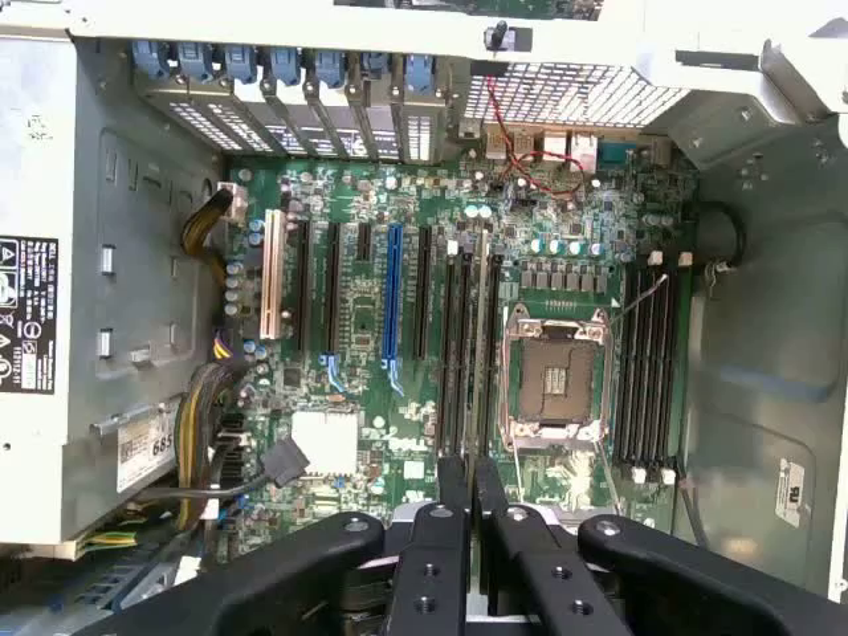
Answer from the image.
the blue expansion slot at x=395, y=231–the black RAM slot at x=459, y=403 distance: 12 cm
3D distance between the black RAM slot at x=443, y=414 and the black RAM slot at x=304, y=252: 14 cm
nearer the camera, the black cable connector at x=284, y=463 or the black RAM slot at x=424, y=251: The black cable connector
